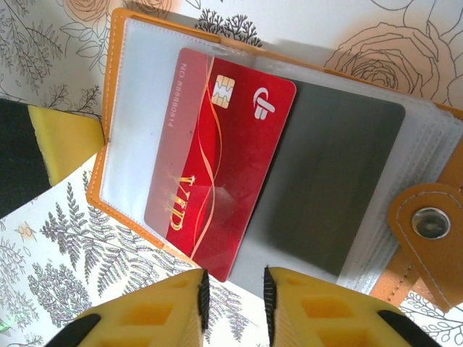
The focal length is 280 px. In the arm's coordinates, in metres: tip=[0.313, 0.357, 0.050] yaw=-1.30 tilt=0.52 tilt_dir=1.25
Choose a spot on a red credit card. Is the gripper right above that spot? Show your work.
Red credit card: pixel (218, 178)
Spot straight below the gripper: (256, 258)
Offset right in the image ≈ -0.016 m
Offset up in the image ≈ 0.031 m
Image right, in the arm's axes = (cos(yaw), sin(yaw)) = (cos(-1.30), sin(-1.30)) = (0.267, -0.964)
Image up, in the arm's axes = (-sin(yaw), cos(yaw)) = (0.964, 0.267)
Move = offset right × image right + offset up × image up = -0.016 × (0.267, -0.964) + 0.031 × (0.964, 0.267) = (0.026, 0.024) m
Goal = tip + move = (0.313, 0.357) + (0.026, 0.024) = (0.339, 0.381) m
Length of the move = √(0.026² + 0.024²) = 0.035 m
Lined up (within 0.02 m)? 0.035 ≥ 0.02, so no
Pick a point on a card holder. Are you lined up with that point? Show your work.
Card holder: pixel (145, 43)
Spot straight below the gripper: (256, 258)
Offset right in the image ≈ -0.053 m
Offset up in the image ≈ 0.087 m
Image right, in the arm's axes = (cos(yaw), sin(yaw)) = (cos(-1.30), sin(-1.30)) = (0.267, -0.964)
Image up, in the arm's axes = (-sin(yaw), cos(yaw)) = (0.964, 0.267)
Move = offset right × image right + offset up × image up = -0.053 × (0.267, -0.964) + 0.087 × (0.964, 0.267) = (0.070, 0.074) m
Goal = tip + move = (0.313, 0.357) + (0.070, 0.074) = (0.383, 0.431) m
Length of the move = √(0.070² + 0.074²) = 0.102 m
Lined up (within 0.02 m)? 0.102 ≥ 0.02, so no
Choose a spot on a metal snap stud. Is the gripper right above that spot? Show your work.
Metal snap stud: pixel (431, 224)
Spot straight below the gripper: (256, 258)
Offset right in the image ≈ 0.053 m
Offset up in the image ≈ 0.024 m
Image right, in the arm's axes = (cos(yaw), sin(yaw)) = (cos(-1.30), sin(-1.30)) = (0.267, -0.964)
Image up, in the arm's axes = (-sin(yaw), cos(yaw)) = (0.964, 0.267)
Move = offset right × image right + offset up × image up = 0.053 × (0.267, -0.964) + 0.024 × (0.964, 0.267) = (0.037, -0.045) m
Goal = tip + move = (0.313, 0.357) + (0.037, -0.045) = (0.350, 0.312) m
Length of the move = √(0.037² + (-0.045)²) = 0.058 m
Lined up (within 0.02 m)? 0.058 ≥ 0.02, so no
